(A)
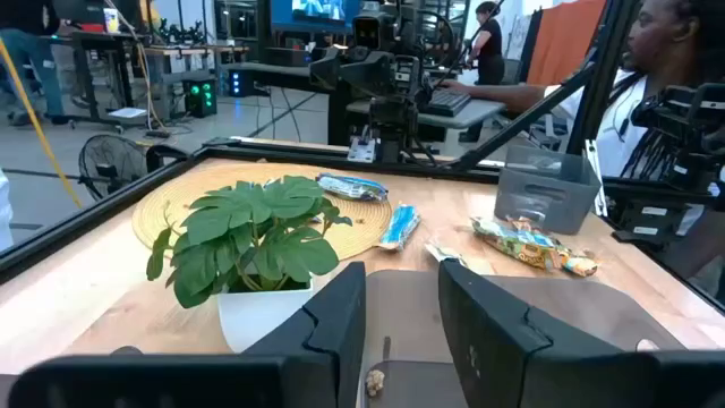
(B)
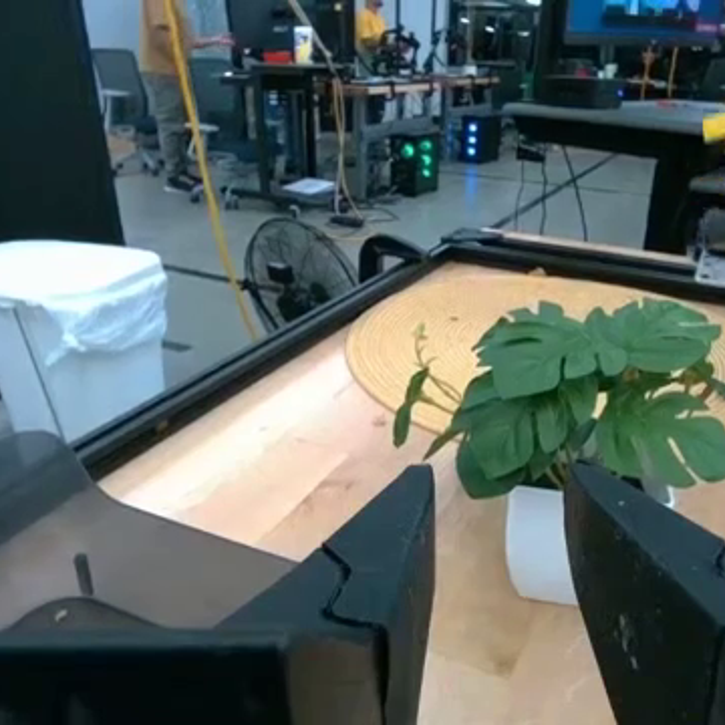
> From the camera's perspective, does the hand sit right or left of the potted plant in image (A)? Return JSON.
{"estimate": "right"}
